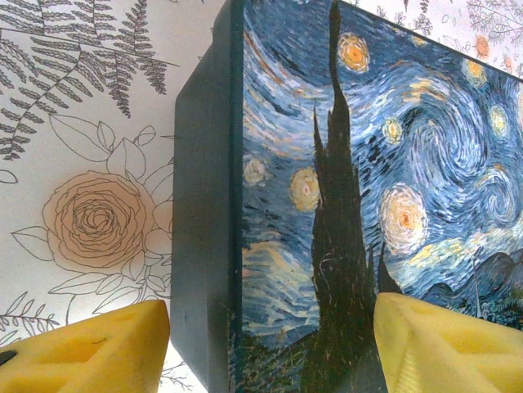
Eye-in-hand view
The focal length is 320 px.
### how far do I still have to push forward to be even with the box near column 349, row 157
It's 2.0 cm.

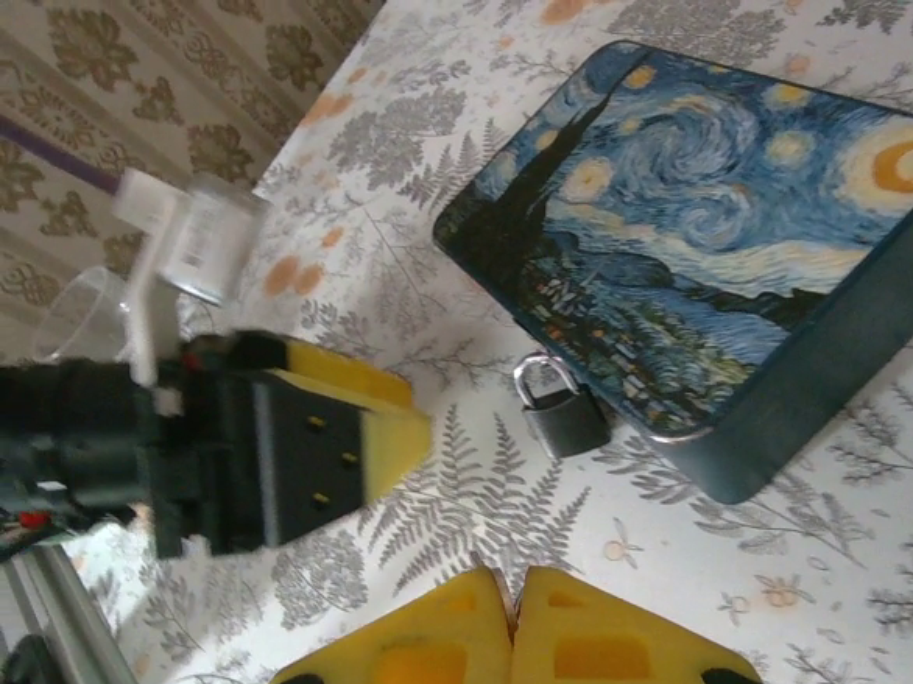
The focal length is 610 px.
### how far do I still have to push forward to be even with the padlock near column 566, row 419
It's 16.1 cm.

